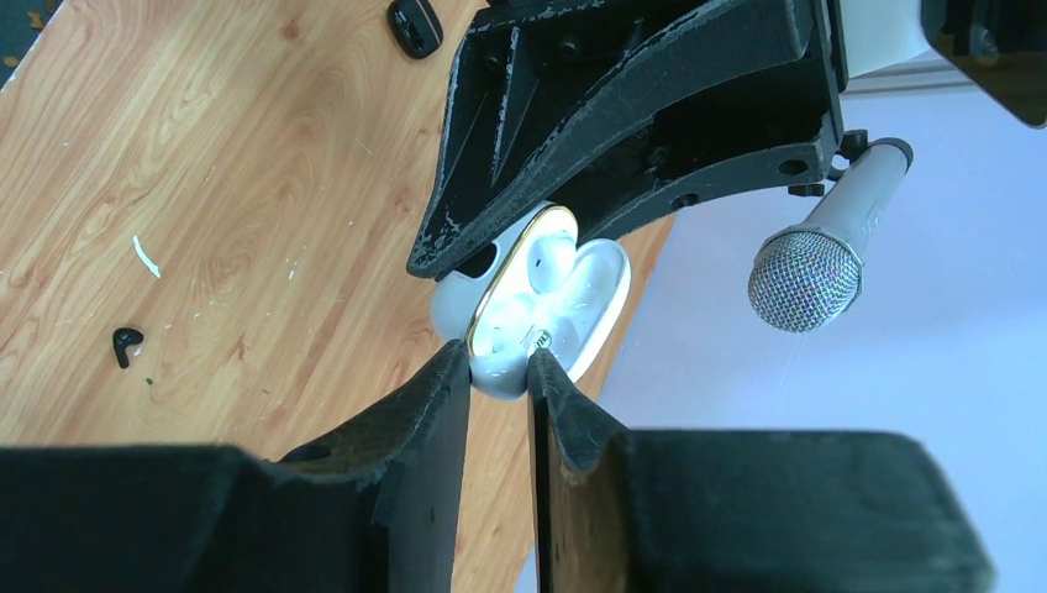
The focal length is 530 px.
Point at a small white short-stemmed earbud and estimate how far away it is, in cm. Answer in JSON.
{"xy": [554, 252], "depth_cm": 15.3}
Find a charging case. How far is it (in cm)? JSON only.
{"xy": [510, 320], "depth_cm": 15.2}
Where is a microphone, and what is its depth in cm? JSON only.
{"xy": [805, 278], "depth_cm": 23.8}
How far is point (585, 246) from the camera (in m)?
0.166
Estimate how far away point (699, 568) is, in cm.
2.9
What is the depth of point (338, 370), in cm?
50.8
